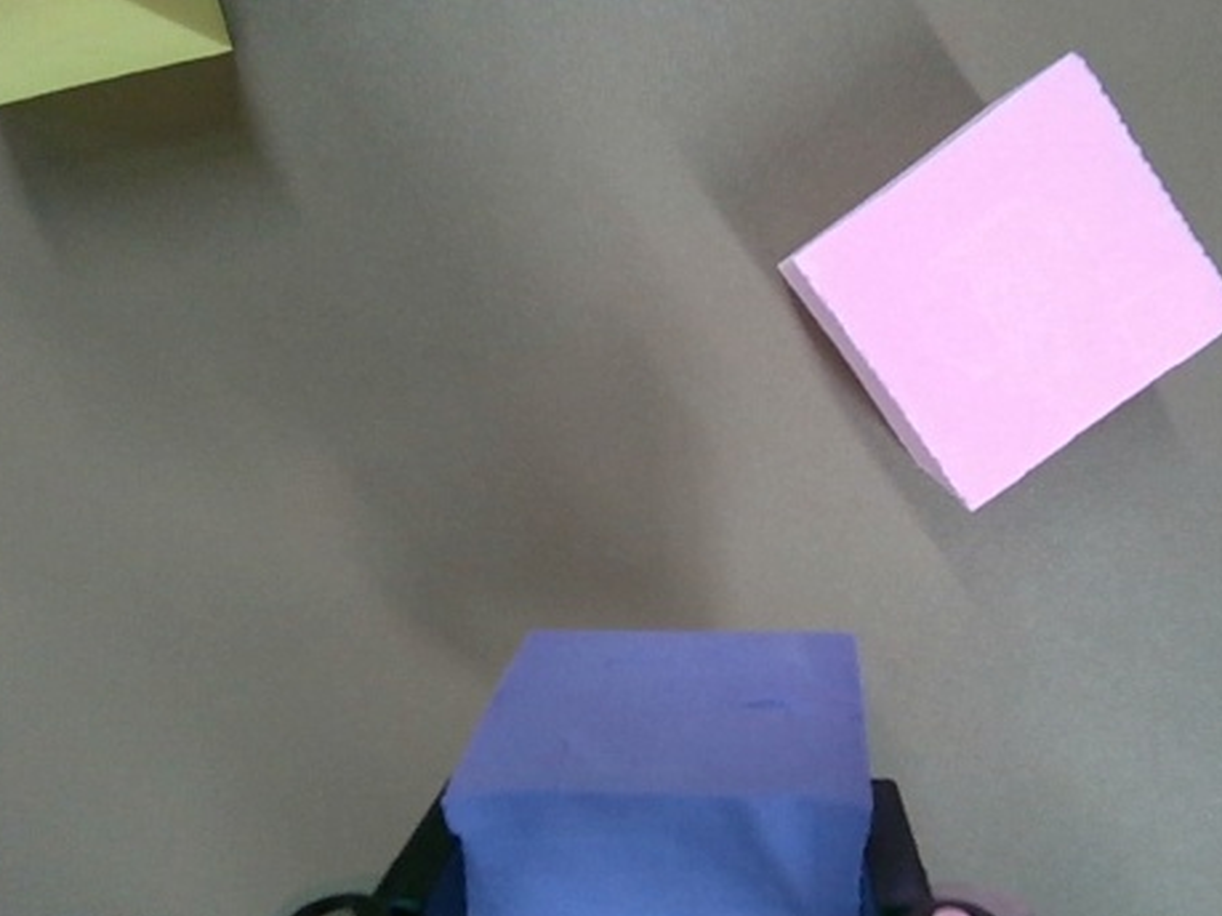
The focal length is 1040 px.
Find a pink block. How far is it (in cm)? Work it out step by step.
Position in the image: (1020, 280)
Endpoints: (926, 158), (1108, 412)
Apparent size = sqrt((1108 - 926)^2 + (412 - 158)^2) = 312 px
Actual size ≈ 5.9 cm
Distance from the camera = focal length * actual size / apparent size = 1040 * 5.9 / 312 = 19.7 cm
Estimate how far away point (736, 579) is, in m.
0.262
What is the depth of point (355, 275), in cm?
24.9
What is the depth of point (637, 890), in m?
0.136
